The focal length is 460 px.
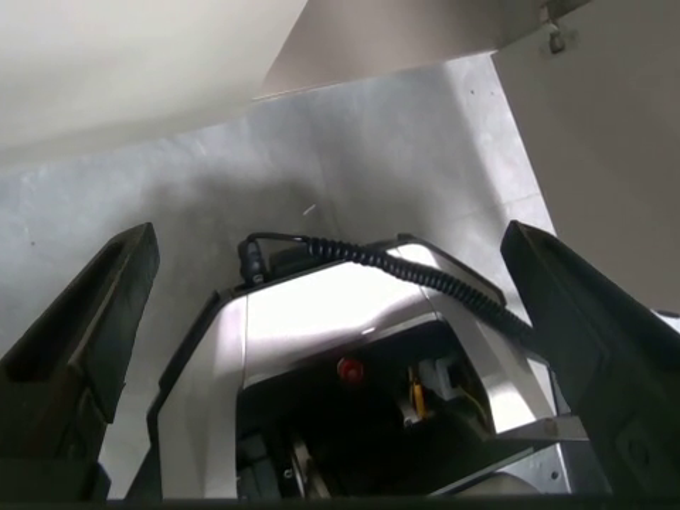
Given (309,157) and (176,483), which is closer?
(176,483)

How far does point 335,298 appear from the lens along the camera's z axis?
19.62 inches

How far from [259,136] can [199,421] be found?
0.42 meters

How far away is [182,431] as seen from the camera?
466 millimetres

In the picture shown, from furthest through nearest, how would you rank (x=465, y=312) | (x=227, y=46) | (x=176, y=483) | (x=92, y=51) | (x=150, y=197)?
1. (x=150, y=197)
2. (x=465, y=312)
3. (x=176, y=483)
4. (x=227, y=46)
5. (x=92, y=51)

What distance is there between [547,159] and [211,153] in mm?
480

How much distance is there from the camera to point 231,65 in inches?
12.05

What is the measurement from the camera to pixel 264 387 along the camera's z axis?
19.09 inches

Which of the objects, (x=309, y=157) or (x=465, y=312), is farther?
(x=309, y=157)

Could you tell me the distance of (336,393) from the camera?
52.7cm

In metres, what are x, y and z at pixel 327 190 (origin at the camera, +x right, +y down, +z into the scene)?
(-0.021, -0.101, 0.735)

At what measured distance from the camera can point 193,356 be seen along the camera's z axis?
46.2 cm

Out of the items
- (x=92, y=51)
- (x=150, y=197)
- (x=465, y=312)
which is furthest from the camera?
(x=150, y=197)

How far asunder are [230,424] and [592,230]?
54.6 cm

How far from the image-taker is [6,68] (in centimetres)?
19.1

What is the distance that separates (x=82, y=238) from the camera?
622mm

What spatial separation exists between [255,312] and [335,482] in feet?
0.75

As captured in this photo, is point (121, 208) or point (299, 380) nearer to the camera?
point (299, 380)

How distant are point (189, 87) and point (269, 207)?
1.255 ft

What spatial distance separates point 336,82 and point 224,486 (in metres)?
0.50

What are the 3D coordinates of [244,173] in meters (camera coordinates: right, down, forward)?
(-0.145, -0.122, 0.689)

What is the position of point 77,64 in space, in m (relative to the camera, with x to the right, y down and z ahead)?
(-0.128, -0.093, 0.215)

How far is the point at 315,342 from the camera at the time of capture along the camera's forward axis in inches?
19.66
